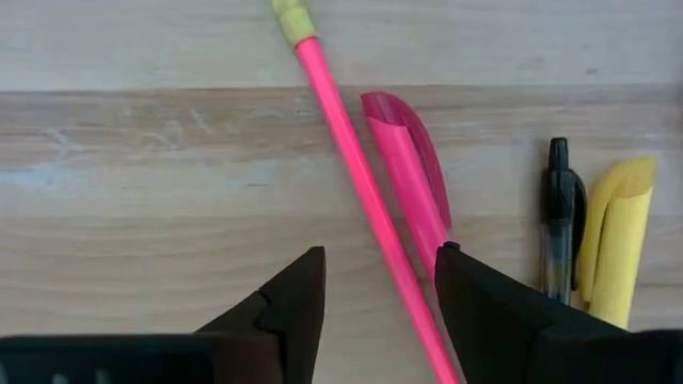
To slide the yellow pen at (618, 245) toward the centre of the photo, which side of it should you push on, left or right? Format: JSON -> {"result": "right"}
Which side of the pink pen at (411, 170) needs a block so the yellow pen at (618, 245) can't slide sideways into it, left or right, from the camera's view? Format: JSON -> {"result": "right"}
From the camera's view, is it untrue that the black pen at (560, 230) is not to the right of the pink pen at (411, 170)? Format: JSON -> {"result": "yes"}
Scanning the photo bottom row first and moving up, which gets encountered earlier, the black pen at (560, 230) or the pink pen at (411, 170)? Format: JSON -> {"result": "the black pen"}
